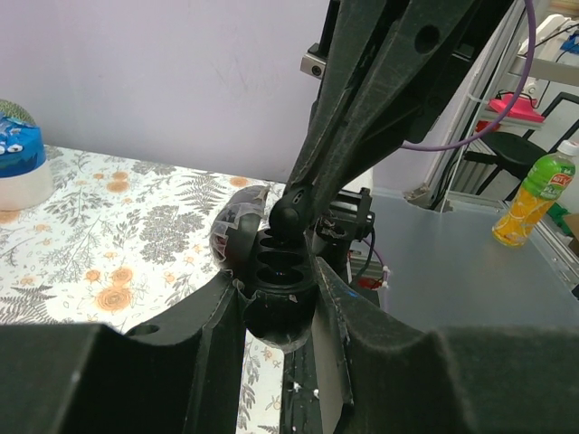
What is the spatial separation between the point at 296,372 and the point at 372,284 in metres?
0.20

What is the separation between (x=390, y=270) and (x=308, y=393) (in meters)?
0.57

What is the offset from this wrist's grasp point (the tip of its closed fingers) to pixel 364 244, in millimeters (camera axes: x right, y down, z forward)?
(151, 26, 501)

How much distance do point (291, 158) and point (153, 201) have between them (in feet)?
1.02

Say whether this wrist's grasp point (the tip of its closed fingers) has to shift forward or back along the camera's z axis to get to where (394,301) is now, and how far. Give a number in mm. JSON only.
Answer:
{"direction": "forward", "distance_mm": 403}

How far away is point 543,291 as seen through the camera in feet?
2.06

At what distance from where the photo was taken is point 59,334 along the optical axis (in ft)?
0.11

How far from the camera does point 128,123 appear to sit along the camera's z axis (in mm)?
766

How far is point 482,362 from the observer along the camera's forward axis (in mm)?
32

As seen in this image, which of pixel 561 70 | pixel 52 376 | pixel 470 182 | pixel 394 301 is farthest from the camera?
pixel 470 182

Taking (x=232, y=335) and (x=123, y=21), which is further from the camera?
(x=123, y=21)

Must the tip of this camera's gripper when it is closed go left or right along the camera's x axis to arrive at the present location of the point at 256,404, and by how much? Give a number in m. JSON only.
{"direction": "left", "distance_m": 0.027}

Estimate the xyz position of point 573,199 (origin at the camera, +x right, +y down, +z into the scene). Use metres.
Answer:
(1.780, -0.128, 2.146)

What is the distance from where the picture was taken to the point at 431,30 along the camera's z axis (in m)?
0.13

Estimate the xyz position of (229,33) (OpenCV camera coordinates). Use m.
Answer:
(-0.098, -0.346, 0.651)

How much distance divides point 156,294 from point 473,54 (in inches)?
18.08

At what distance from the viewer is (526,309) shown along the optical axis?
585 mm

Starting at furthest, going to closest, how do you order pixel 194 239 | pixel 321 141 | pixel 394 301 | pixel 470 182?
pixel 470 182, pixel 194 239, pixel 394 301, pixel 321 141

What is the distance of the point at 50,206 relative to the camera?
0.60 m

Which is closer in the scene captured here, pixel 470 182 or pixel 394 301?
pixel 394 301

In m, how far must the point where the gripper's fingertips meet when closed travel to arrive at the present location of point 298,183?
0.03

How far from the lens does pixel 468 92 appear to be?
676mm

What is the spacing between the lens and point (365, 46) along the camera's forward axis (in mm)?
132

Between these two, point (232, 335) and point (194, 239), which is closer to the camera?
point (232, 335)

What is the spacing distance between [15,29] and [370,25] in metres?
0.82

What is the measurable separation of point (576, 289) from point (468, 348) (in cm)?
79.7

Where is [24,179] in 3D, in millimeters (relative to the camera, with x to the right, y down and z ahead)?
(-414, -66, 564)
